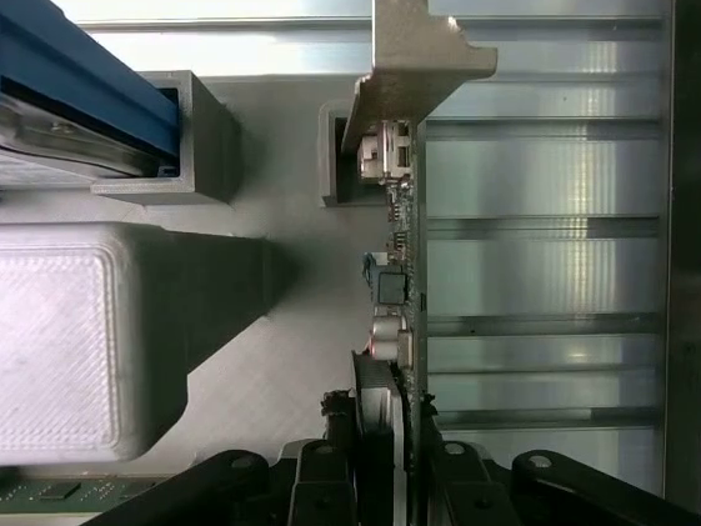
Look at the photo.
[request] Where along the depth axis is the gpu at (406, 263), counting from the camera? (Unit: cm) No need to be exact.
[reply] I'd estimate 13 centimeters.
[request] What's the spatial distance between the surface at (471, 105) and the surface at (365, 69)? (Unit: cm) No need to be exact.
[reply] Approximately 5 centimeters.
